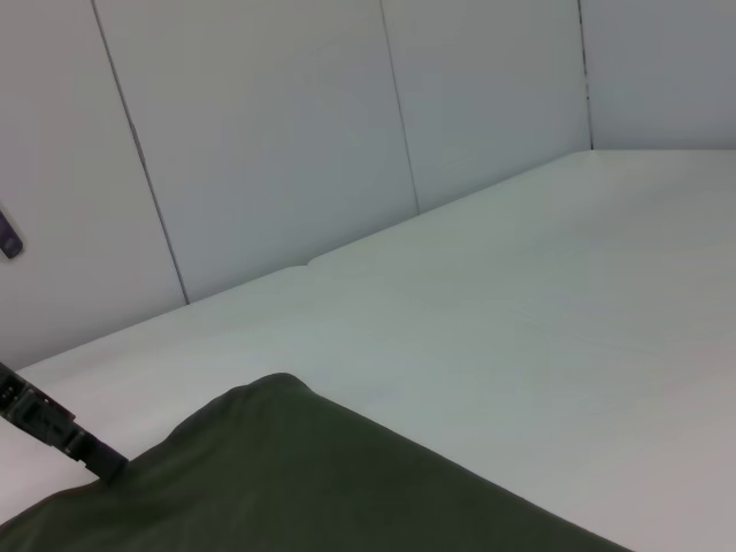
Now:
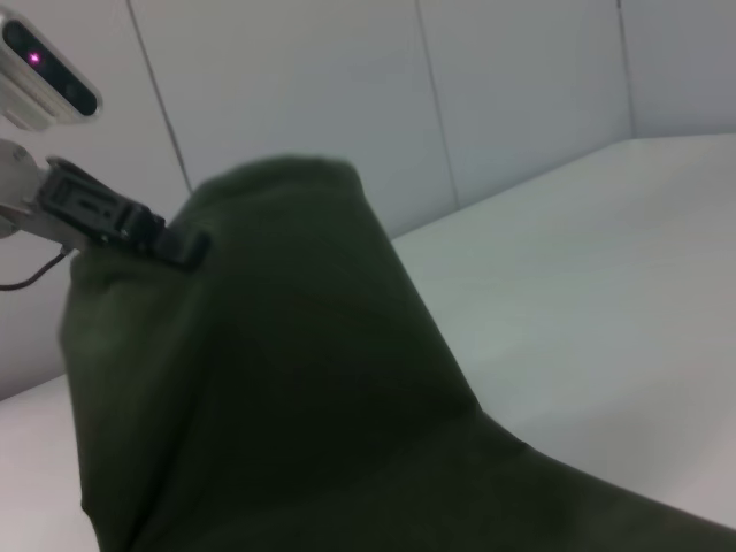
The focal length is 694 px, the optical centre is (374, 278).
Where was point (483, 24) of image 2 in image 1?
[447, 34]
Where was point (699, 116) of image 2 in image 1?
[653, 131]
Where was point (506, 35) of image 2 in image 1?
[470, 44]
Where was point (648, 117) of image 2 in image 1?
[605, 129]
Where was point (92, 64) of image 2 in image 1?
[55, 65]
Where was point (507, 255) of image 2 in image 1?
[460, 266]
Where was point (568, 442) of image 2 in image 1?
[497, 460]
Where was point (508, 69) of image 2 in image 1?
[471, 78]
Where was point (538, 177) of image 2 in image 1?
[497, 184]
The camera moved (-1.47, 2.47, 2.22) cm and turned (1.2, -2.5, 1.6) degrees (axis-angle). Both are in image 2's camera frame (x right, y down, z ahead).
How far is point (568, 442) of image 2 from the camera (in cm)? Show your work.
Same point in image 1: (497, 460)
Lens distortion: small
Corrected for the turn = (497, 460) rotated by (-1.2, 2.5, -1.6) degrees = (535, 473)
Disparity in x = 535 - 568 = -33 px
Pixels from centre = 535 - 374 = 161 px
Depth = (focal length × move right - pixels from centre × move ahead) / disparity = (694 × (-1.47) - 161 × 2.22) / (-33) = (-1020.18 - 357.42) / (-33) = -1377.6 / (-33) = 41.7 cm
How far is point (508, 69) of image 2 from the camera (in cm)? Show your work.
Same point in image 1: (471, 78)
Lens distortion: small
Corrected for the turn = (471, 78) rotated by (-1.2, 2.5, -1.6) degrees = (496, 89)
Disparity in y = 89 - 69 = 20 px
Pixels from centre = 89 - 278 = -189 px
Depth = (focal length × move down - pixels from centre × move ahead) / disparity = (694 × 2.47 - (-189) × 2.22) / 20 = (1714.18 - (-419.58)) / 20 = 2133.76 / 20 = 106.7 cm
